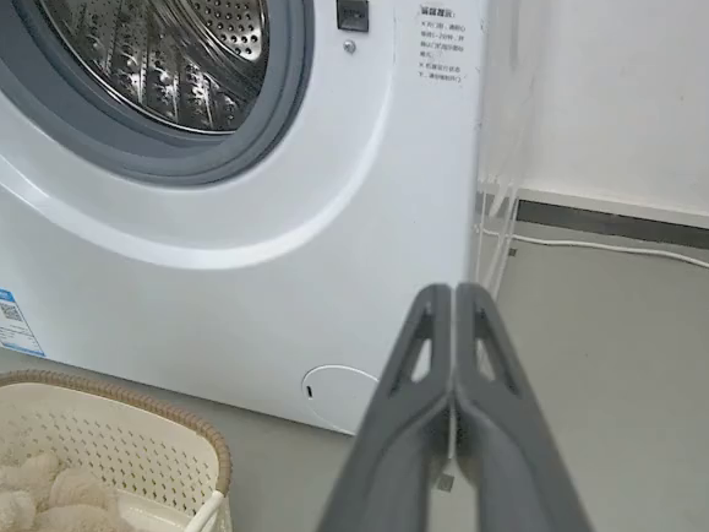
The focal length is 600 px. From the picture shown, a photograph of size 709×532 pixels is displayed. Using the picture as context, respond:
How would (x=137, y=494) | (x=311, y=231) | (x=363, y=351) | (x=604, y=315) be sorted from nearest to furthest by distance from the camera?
(x=311, y=231) < (x=363, y=351) < (x=137, y=494) < (x=604, y=315)

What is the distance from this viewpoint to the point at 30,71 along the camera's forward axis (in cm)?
58.4

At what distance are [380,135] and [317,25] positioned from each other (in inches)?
3.45

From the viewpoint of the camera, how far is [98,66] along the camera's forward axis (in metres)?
0.622

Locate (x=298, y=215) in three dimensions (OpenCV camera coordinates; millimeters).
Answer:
(-48, -44, 536)

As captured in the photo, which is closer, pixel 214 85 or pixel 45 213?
pixel 214 85

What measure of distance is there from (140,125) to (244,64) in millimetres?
152

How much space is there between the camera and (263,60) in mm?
507

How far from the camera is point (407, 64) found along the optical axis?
402 mm

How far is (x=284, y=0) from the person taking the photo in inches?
16.85

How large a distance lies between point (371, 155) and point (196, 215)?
204 mm

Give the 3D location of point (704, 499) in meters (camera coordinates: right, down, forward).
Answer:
(0.381, 0.256, 0.608)

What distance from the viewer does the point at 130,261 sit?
0.629 m

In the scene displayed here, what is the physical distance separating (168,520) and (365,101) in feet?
1.547

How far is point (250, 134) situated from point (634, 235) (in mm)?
724

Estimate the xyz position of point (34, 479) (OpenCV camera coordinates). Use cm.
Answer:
(-29.6, 20.0, 59.9)

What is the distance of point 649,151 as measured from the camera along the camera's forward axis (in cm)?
88.5

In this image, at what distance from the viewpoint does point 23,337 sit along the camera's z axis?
2.607ft

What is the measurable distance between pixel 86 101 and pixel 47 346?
0.330 meters

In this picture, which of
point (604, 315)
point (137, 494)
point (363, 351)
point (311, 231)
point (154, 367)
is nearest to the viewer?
point (311, 231)

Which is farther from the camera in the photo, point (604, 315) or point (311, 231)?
point (604, 315)

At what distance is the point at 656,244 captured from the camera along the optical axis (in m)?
0.954
